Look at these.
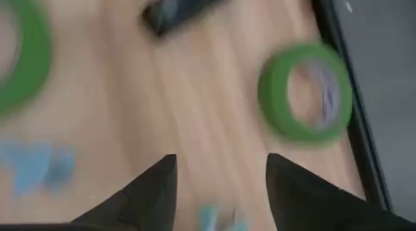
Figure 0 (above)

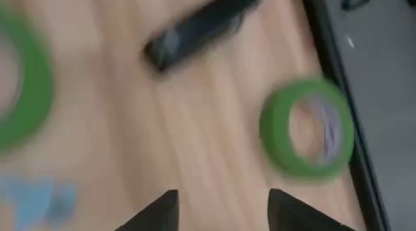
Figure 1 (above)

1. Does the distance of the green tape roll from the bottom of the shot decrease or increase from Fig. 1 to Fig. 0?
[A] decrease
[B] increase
[B] increase
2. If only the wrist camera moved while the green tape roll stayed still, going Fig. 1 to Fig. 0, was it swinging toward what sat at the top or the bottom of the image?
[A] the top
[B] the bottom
[B] the bottom
